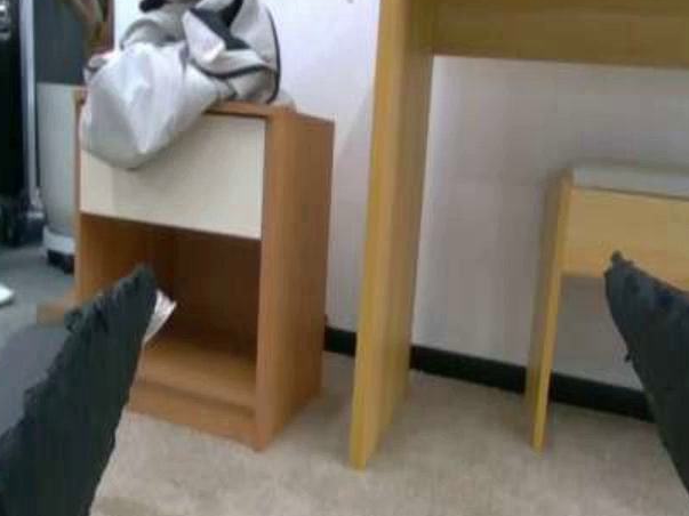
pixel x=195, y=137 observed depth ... 90.4 cm.
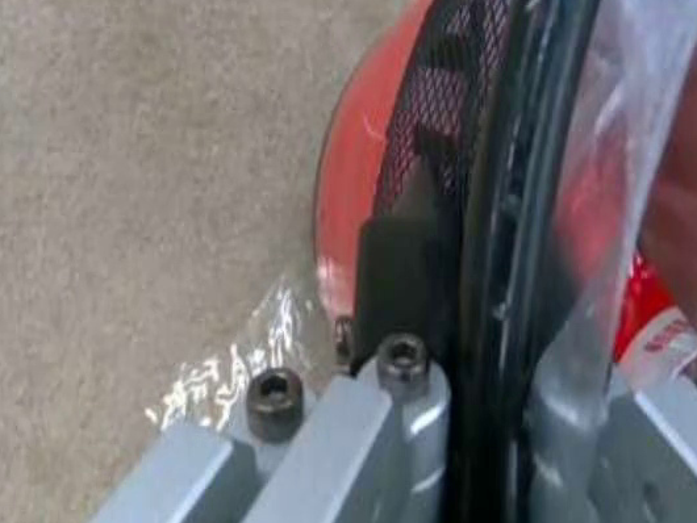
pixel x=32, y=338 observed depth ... 34.9 cm.
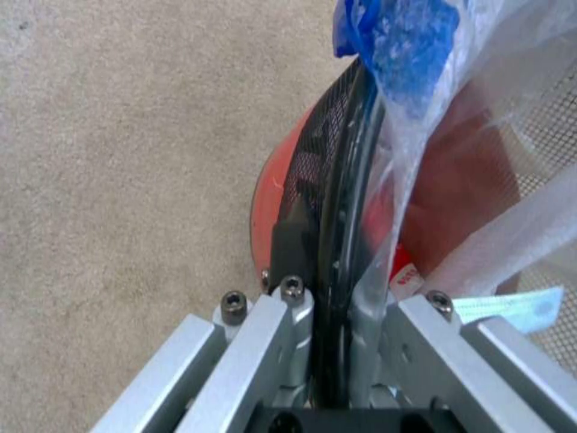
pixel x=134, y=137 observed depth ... 35.8 cm.
